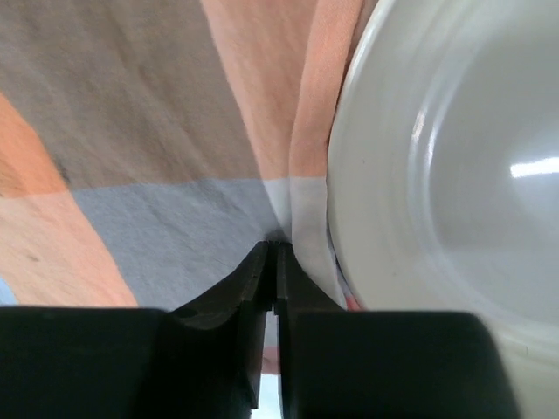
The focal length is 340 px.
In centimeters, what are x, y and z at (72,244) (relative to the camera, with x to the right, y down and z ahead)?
(-11.7, 2.1, 18.4)

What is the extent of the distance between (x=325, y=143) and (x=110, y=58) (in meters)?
0.079

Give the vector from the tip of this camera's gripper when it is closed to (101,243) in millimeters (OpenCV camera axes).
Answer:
(-91, 0, 28)

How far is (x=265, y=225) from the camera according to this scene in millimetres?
140

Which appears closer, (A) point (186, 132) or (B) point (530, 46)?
(B) point (530, 46)

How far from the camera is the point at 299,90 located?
10.6 centimetres

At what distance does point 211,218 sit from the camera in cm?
14.6

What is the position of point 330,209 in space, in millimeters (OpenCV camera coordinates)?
(15, 1, 120)

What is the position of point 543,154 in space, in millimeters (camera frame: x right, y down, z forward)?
(75, -15, 99)

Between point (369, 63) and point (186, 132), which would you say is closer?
point (369, 63)

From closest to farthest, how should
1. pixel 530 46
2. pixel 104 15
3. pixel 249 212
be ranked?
pixel 530 46 < pixel 104 15 < pixel 249 212

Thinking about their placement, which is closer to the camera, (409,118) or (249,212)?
(409,118)

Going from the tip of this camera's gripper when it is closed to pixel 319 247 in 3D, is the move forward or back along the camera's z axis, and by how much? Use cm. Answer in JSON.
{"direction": "back", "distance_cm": 2.1}

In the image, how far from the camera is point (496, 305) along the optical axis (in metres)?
0.124

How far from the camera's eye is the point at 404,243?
12.2 centimetres

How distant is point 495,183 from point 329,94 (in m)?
0.059

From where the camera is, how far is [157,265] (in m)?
0.174

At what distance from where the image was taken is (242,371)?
6.1 centimetres

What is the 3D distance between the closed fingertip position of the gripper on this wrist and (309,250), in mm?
24

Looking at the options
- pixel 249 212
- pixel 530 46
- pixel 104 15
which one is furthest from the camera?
pixel 249 212

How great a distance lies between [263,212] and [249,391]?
0.073 meters

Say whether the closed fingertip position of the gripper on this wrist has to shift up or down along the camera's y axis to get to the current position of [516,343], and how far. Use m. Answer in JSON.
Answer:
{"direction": "down", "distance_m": 0.033}

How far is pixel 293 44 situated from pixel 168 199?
84mm

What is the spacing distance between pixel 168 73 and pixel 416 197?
0.305 feet

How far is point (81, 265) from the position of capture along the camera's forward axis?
193 millimetres

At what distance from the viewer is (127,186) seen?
5.89 inches

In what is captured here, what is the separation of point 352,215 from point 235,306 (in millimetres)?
56
